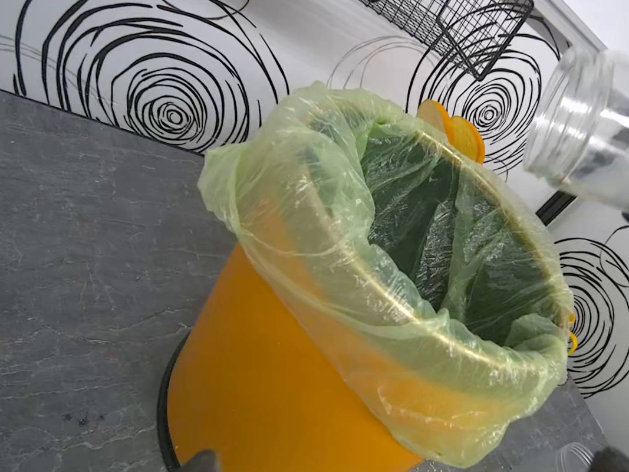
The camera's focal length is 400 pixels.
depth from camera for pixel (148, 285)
17.6 in
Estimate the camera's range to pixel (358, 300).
7.1 in
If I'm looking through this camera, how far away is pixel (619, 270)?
27.0 in
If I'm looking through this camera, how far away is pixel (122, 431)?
13.9 in
